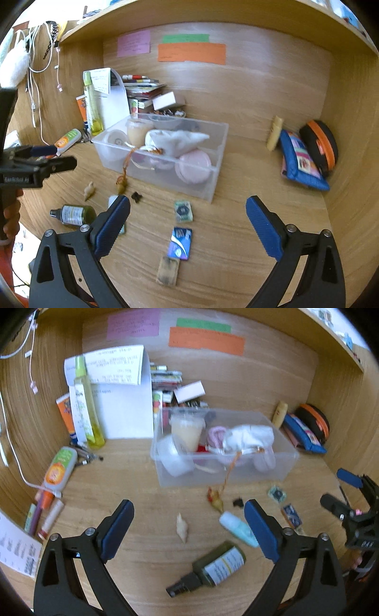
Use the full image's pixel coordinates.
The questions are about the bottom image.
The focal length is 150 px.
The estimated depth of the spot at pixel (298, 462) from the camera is 32.3cm.
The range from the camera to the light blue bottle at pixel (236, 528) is 18.0cm.
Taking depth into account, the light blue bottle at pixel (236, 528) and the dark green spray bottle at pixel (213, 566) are 7.5cm apart.
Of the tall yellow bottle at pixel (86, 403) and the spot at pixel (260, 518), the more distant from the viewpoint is the tall yellow bottle at pixel (86, 403).
